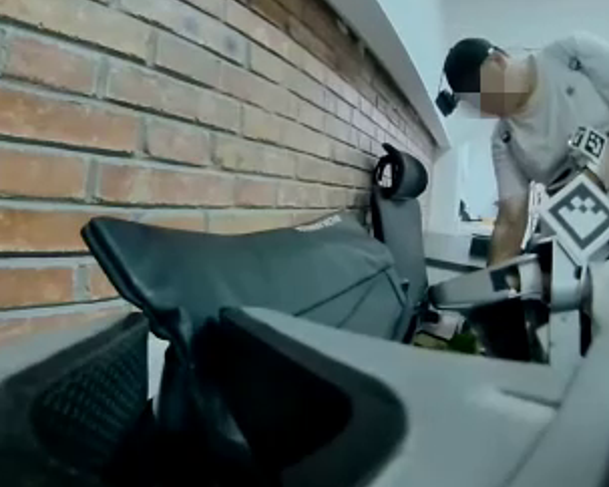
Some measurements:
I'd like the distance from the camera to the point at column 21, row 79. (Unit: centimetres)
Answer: It's about 16.8 centimetres away.
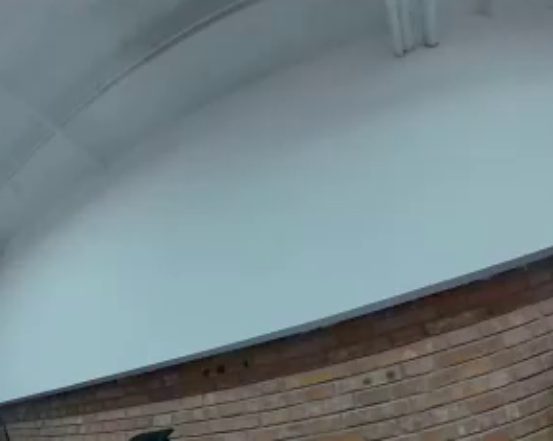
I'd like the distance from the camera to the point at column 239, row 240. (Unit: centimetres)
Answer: It's about 120.1 centimetres away.
